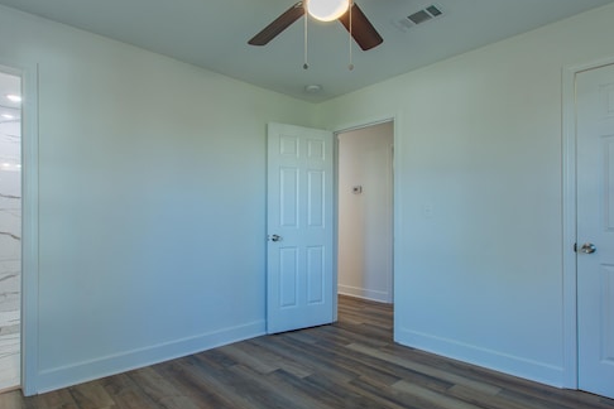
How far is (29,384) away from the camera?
2.18m

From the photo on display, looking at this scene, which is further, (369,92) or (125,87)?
(369,92)

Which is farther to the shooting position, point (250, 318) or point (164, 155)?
point (250, 318)

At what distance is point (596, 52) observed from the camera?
8.61 ft

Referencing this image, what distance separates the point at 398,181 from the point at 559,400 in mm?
2020

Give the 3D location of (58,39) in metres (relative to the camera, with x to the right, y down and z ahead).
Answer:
(-1.77, -1.17, 2.44)

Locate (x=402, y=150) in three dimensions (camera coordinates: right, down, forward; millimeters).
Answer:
(885, -502, 3517)

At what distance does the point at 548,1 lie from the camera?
8.16 feet

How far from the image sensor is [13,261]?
386cm

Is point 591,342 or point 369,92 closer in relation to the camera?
point 591,342

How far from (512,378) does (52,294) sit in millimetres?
3403

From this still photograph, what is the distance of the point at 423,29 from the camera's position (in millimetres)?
2743

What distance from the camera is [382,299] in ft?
17.2

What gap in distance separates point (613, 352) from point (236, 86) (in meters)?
3.60

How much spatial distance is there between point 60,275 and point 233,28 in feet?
7.10

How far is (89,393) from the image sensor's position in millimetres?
2255

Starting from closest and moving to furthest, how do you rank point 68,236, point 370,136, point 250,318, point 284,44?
point 68,236, point 284,44, point 250,318, point 370,136

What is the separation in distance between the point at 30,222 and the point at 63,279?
451mm

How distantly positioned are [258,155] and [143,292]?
1.74 metres

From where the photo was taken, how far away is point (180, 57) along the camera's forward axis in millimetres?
3019

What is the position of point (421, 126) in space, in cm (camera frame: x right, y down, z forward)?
(103, -70, 342)

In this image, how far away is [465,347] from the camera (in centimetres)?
306

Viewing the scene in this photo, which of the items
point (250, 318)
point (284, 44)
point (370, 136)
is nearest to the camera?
point (284, 44)
